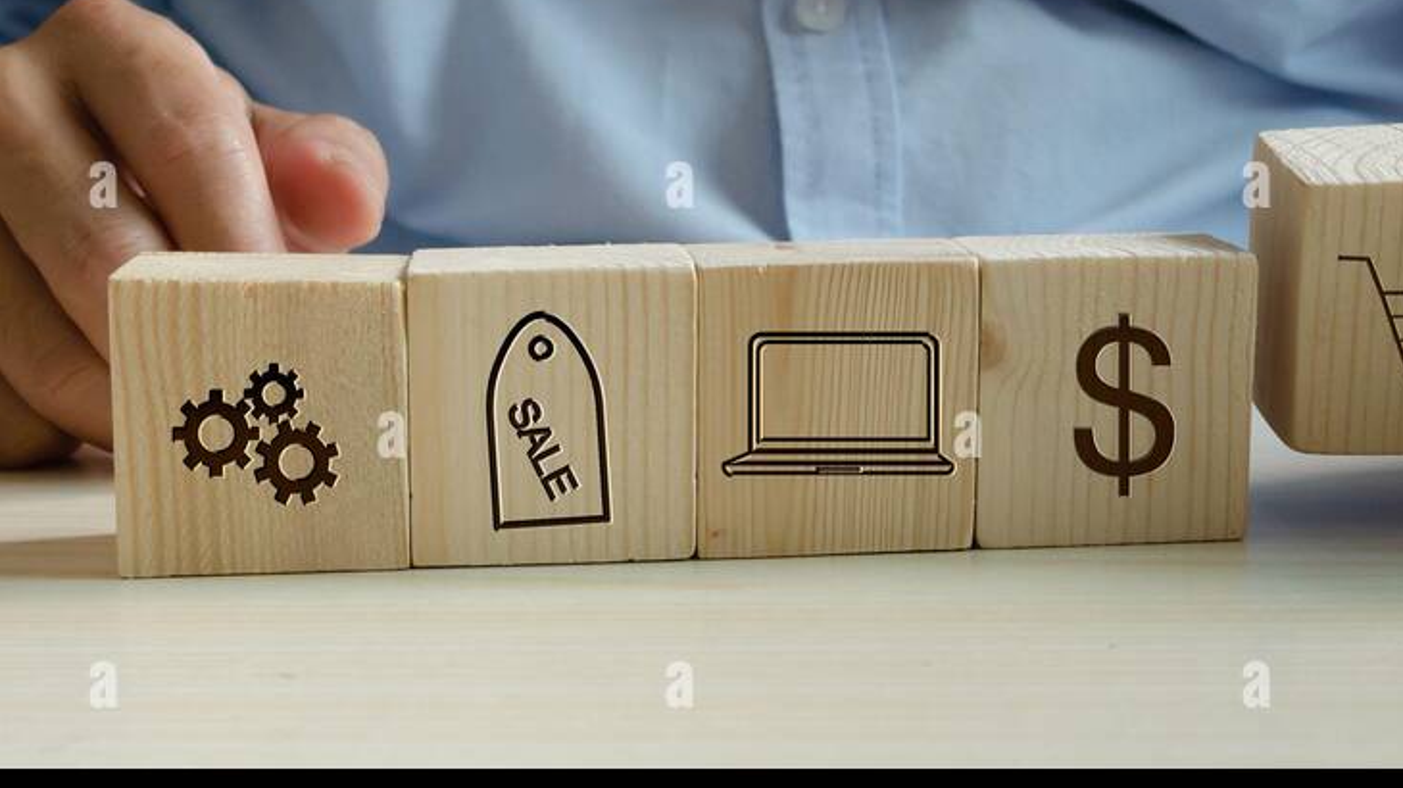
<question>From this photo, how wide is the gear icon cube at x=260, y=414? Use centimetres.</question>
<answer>4.4 centimetres</answer>
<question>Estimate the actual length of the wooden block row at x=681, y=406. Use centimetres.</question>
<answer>16.9 centimetres</answer>
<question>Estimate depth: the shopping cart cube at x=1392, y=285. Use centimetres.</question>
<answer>55.5 centimetres</answer>
